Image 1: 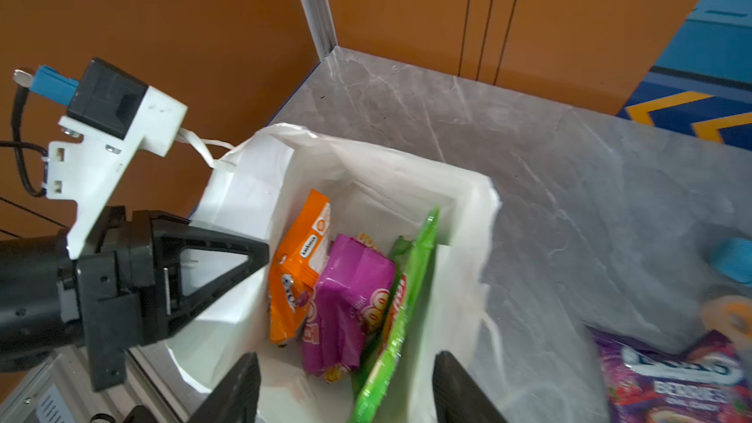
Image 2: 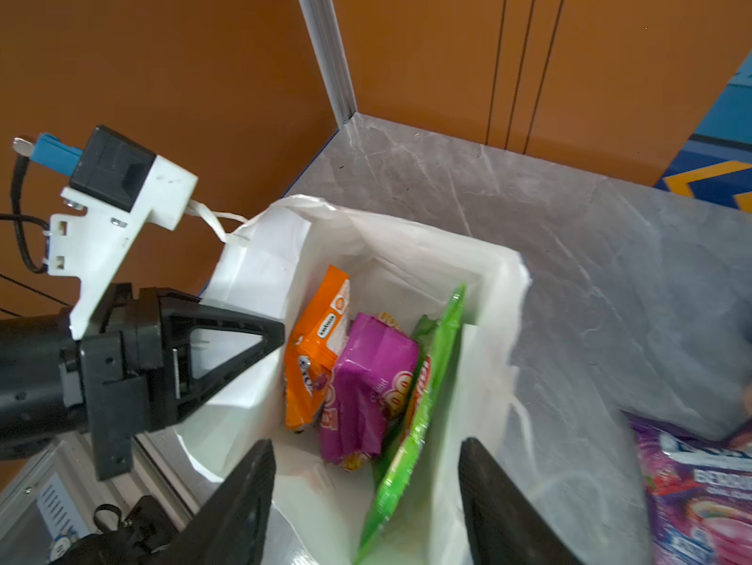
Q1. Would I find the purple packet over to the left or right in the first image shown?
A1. Right

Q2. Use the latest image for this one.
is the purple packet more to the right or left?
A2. Right

